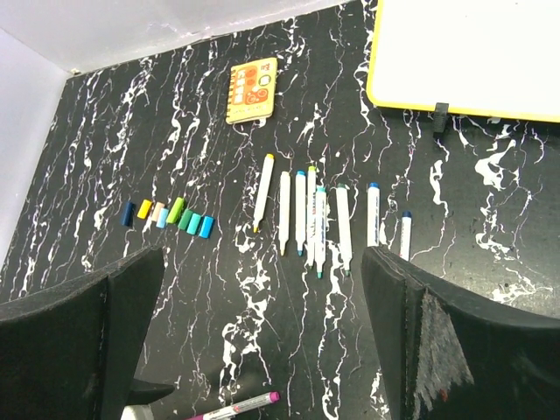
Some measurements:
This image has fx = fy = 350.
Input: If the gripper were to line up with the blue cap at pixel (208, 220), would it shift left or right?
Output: left
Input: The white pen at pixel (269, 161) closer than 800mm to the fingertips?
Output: yep
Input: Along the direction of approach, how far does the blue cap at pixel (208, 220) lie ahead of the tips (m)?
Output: 0.227
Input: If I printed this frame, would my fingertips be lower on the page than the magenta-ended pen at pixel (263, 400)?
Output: nope
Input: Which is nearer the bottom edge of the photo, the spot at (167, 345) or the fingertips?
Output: the spot at (167, 345)
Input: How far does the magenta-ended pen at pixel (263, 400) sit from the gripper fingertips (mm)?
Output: 303
